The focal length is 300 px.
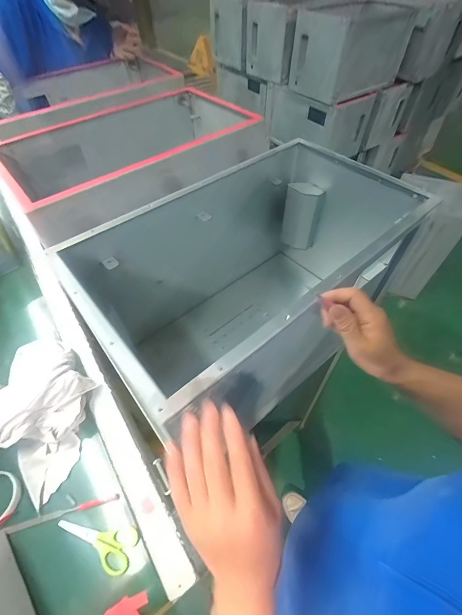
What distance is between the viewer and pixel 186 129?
2.858 feet

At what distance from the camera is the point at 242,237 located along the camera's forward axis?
0.710m

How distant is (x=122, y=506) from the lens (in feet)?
1.576

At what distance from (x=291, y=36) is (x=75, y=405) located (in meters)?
1.823

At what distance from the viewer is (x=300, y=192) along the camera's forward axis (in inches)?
25.15

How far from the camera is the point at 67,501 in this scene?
48.9 centimetres

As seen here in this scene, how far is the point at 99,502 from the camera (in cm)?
48.4

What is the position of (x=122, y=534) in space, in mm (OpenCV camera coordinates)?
(-168, 353, 460)

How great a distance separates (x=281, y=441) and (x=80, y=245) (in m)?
1.005

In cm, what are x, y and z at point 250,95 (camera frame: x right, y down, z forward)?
(12.0, -129.9, 181.7)

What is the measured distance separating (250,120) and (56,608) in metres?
0.938

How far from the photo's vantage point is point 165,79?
908 millimetres

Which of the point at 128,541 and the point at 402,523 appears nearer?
the point at 402,523

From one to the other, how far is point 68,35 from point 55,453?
1.161 m

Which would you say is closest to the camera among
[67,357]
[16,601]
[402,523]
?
[402,523]

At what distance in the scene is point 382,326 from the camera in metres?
0.311

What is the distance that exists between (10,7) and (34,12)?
0.063 metres

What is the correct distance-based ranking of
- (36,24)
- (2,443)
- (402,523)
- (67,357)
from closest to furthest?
(402,523) < (2,443) < (67,357) < (36,24)

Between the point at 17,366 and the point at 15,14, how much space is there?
1.005m

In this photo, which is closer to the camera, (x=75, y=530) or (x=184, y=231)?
(x=75, y=530)

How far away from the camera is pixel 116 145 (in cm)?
74.7

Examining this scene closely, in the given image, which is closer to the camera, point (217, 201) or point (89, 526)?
point (89, 526)

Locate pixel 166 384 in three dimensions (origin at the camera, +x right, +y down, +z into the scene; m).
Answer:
(-0.136, 0.162, 0.628)
